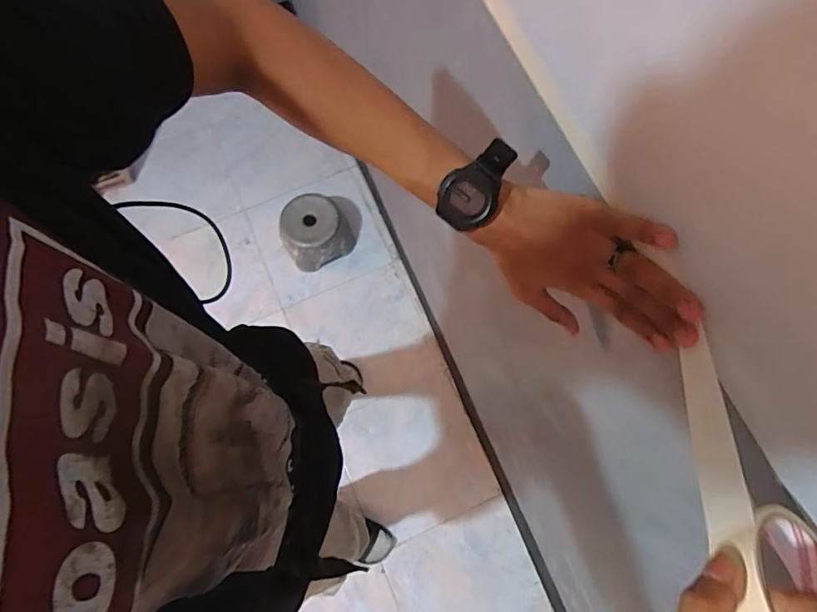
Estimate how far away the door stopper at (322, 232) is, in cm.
149.9
